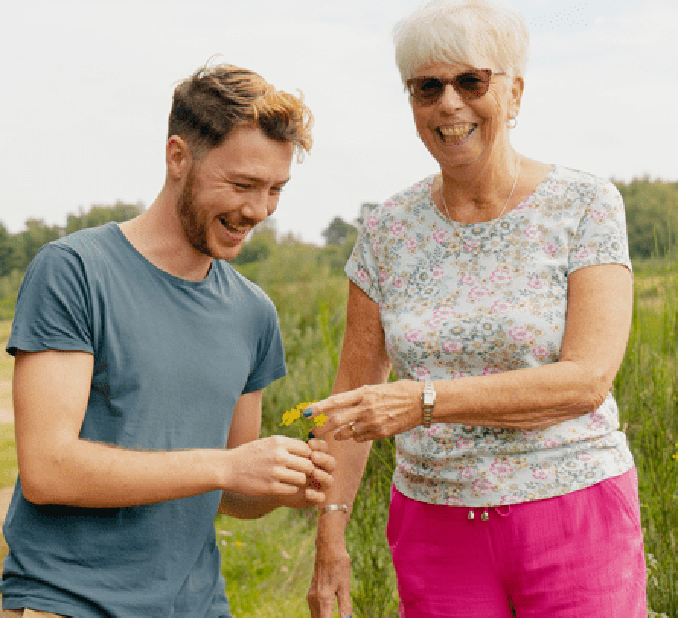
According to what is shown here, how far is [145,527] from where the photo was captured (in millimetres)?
1862

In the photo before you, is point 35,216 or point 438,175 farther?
point 35,216

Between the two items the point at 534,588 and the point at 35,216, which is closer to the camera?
the point at 534,588

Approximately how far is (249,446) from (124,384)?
28 cm

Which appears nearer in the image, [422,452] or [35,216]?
[422,452]

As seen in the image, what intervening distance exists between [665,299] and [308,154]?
1365 millimetres

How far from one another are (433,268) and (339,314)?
2.96 m

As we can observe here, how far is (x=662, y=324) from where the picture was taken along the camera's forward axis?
115 inches

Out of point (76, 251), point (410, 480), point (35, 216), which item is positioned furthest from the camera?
point (35, 216)

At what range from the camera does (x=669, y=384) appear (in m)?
3.02

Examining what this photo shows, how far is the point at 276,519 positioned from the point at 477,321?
2.51m

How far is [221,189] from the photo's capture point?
186 centimetres

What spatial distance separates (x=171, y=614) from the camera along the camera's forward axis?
1886 millimetres

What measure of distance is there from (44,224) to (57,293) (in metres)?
1.64

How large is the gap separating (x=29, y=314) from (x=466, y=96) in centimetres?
97

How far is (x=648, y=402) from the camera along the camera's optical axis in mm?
3105

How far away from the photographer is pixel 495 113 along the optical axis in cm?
194

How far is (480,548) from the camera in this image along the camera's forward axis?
77.2 inches

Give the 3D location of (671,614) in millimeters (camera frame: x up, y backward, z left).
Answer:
(-915, -2760, -994)

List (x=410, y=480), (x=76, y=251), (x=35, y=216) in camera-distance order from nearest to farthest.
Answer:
(x=76, y=251), (x=410, y=480), (x=35, y=216)

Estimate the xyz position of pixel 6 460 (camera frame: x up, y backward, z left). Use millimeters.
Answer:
(-643, -3832, 1411)

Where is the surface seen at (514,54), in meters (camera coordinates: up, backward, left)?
(0.53, -1.95, -0.37)

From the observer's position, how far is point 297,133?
6.30 ft
